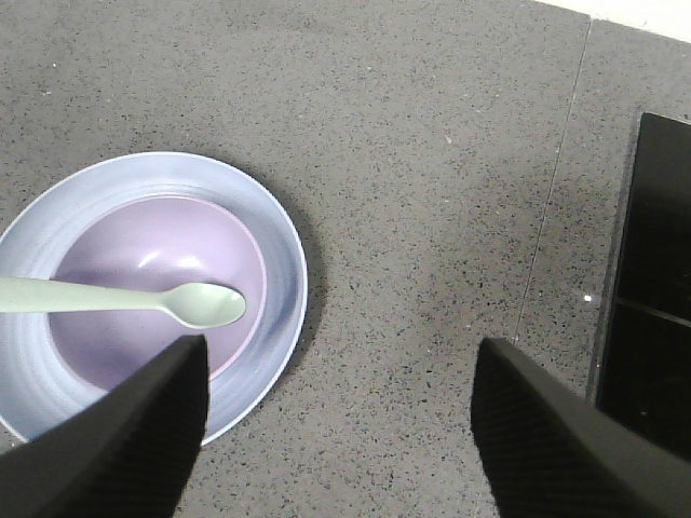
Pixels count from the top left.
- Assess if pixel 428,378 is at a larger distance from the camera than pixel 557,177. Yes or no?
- No.
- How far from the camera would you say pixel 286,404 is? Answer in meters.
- 0.346 metres.
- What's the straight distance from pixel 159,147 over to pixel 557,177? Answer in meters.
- 0.326 metres.
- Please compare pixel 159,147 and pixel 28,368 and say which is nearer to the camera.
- Pixel 28,368.
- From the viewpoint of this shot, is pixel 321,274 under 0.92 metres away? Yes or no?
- Yes.
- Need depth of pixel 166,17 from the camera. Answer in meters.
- 0.511 metres.
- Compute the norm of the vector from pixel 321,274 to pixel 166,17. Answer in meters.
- 0.309 metres.
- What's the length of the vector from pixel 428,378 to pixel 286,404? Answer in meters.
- 0.095 metres.
